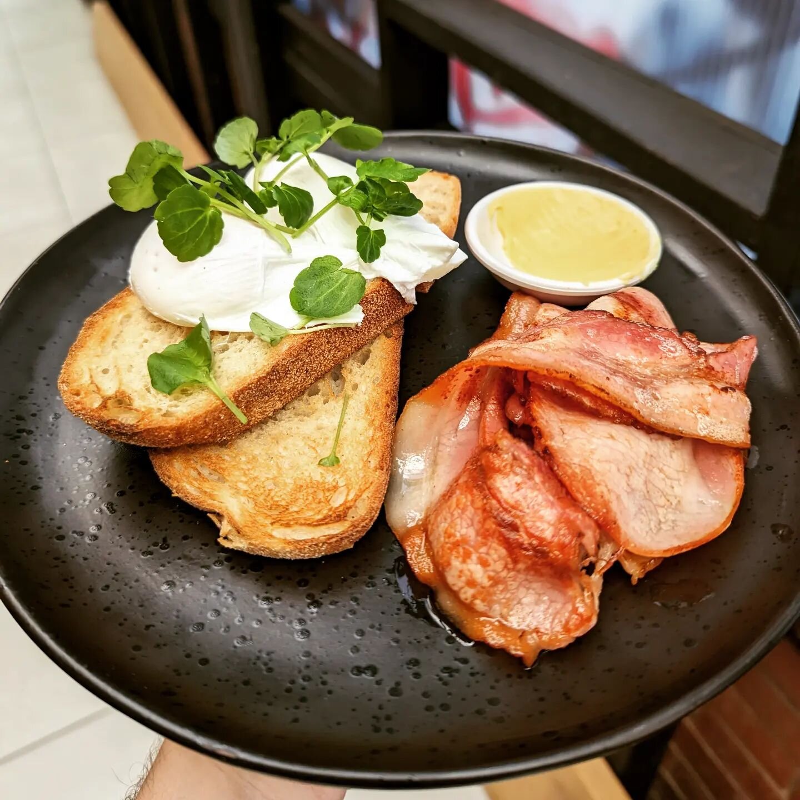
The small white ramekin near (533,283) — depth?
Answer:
Around 351 millimeters.
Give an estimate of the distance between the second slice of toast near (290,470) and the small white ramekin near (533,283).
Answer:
Around 103 millimeters.
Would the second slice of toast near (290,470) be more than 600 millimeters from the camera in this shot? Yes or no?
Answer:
No.
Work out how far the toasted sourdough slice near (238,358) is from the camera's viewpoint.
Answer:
Around 325 millimeters.
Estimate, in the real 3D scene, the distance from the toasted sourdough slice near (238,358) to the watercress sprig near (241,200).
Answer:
Around 50 millimeters.
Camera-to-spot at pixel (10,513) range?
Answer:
Around 307 millimeters.
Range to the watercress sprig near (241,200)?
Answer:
Around 332 millimeters.
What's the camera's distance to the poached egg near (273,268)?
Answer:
Around 325 millimeters.
